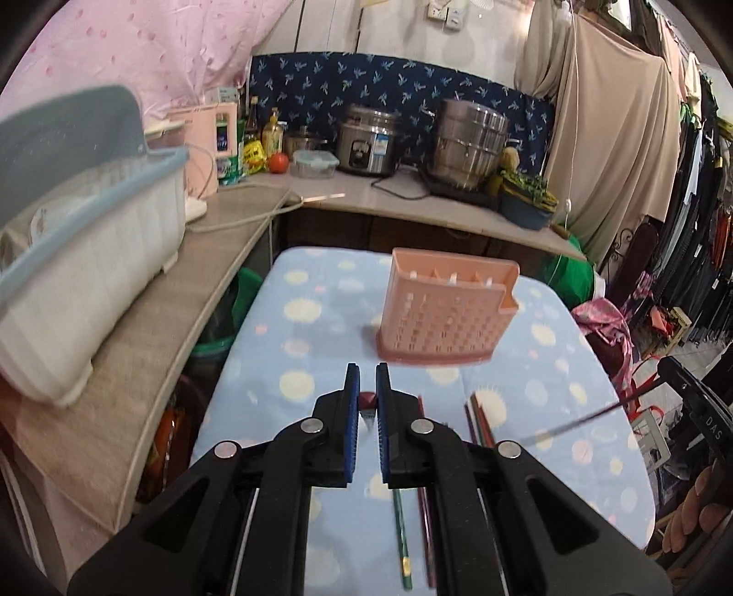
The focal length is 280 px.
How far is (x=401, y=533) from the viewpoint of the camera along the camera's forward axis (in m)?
0.21

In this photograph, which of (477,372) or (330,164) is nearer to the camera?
(477,372)

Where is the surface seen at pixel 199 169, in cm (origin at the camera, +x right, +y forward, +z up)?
(-41.2, 55.2, 31.4)

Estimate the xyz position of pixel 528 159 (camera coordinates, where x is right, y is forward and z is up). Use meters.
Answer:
(0.751, 1.043, 0.644)

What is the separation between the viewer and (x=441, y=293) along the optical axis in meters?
0.32

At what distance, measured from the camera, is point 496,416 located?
33.1 cm

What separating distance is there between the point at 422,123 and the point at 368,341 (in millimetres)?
1109

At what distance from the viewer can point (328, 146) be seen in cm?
110.4

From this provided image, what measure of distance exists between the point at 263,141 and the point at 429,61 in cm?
85.8

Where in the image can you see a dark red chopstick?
(367, 400)

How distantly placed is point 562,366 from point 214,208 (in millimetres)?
797

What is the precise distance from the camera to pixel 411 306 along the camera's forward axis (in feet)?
1.08

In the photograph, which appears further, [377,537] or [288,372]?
[288,372]

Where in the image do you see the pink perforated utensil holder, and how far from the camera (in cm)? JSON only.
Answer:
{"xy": [446, 312], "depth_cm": 33.5}

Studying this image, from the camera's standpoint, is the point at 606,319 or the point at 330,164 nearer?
the point at 330,164

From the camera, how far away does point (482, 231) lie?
782mm

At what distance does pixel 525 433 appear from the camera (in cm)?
31.0

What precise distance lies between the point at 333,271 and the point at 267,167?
0.61m

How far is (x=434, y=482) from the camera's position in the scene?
5.2cm
